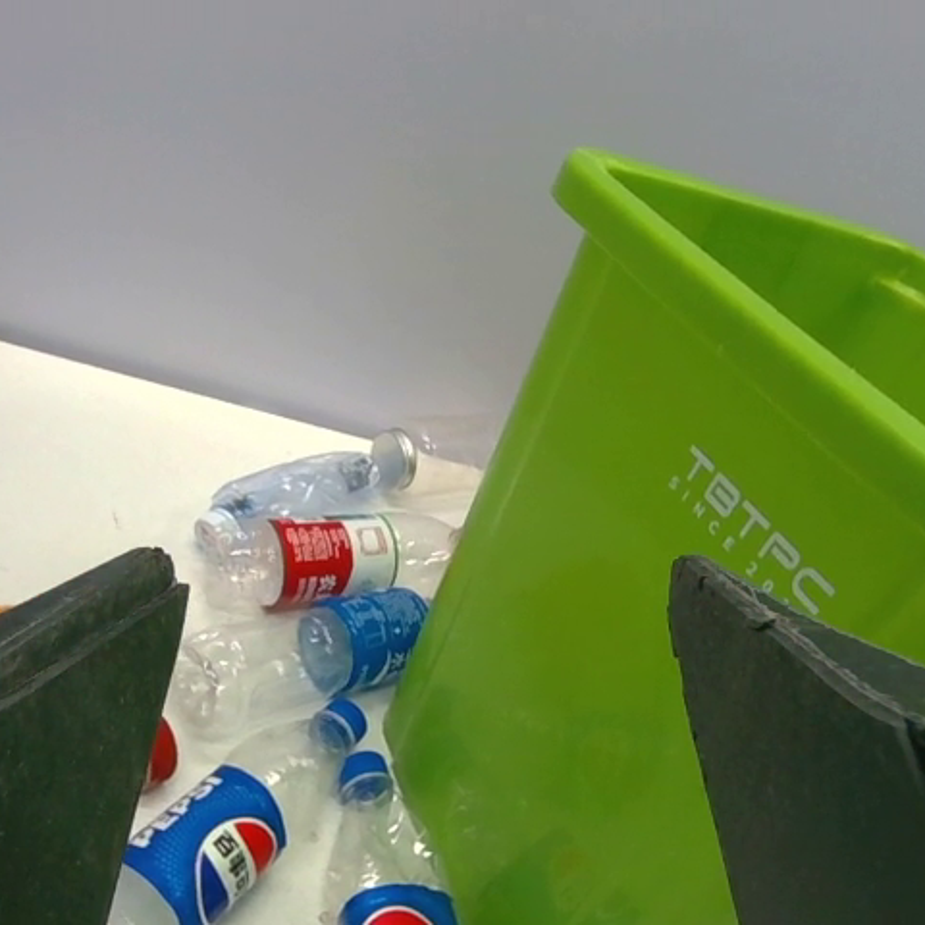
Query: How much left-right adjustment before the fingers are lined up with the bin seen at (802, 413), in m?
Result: Right: 0.113 meters.
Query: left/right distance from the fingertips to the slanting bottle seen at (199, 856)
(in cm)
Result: Left: 11.3 centimeters.
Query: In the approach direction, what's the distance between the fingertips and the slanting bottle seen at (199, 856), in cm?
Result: 2.5 centimeters.
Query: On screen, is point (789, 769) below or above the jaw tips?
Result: Below.
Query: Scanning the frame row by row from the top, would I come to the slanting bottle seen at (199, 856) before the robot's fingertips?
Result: No.
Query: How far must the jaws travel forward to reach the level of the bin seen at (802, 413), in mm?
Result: 96 millimeters.
